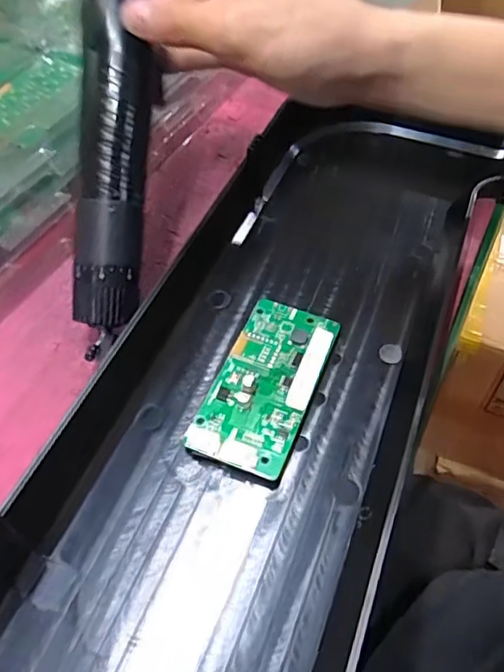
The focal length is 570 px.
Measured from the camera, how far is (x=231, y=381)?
0.29 metres

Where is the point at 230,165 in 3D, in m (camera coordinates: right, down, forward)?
(-0.015, -0.123, 0.402)

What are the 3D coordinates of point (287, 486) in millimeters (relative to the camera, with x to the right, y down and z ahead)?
(17, 68, 264)

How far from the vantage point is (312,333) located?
303 millimetres

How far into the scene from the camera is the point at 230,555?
0.25 m

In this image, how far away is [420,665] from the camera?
1.214 feet

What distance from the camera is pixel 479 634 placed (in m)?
0.37

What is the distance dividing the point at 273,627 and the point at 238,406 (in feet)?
0.31

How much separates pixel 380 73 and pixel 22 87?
24.5 cm

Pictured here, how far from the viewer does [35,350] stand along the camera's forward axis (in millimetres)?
316

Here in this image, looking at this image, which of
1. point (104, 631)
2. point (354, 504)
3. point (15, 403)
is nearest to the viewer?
point (104, 631)

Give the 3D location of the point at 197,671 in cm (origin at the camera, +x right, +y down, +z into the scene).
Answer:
(-2.0, 12.4, 22.3)

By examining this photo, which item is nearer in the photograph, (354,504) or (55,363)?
(354,504)

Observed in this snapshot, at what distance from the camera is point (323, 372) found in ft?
0.97

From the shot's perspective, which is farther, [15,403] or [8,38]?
[8,38]

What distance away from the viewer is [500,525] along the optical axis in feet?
1.36

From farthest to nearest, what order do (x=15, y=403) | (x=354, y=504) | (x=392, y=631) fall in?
1. (x=392, y=631)
2. (x=15, y=403)
3. (x=354, y=504)

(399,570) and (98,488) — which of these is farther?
(399,570)

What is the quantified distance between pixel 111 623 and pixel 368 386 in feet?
0.51

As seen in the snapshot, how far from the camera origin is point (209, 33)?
0.799 ft

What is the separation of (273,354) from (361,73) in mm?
144

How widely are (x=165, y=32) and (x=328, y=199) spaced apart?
0.16 meters

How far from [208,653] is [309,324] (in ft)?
0.52
